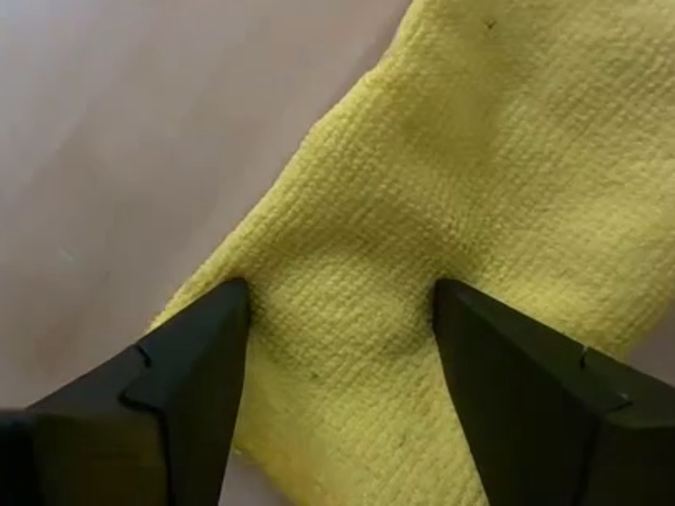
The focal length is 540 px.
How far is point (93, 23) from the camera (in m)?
0.122
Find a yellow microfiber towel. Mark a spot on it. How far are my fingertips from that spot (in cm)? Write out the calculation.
Where the fingertips would meet: pixel (351, 307), depth ≈ 11.0 cm
Yellow microfiber towel: pixel (583, 114), depth ≈ 11.0 cm
Ahead = object depth - fingertip depth = 11.0 - 11.0 = 0.0 cm
Right of the fingertips ≈ 4.8 cm
Down from the fingertips ≈ -3.9 cm
Straight-line distance = sqrt(ahead^2 + right^2 + down^2) = sqrt(0.0^2 + 4.8^2 + (-3.9)^2) = 6.2 cm
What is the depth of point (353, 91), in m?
0.106
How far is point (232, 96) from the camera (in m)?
0.118
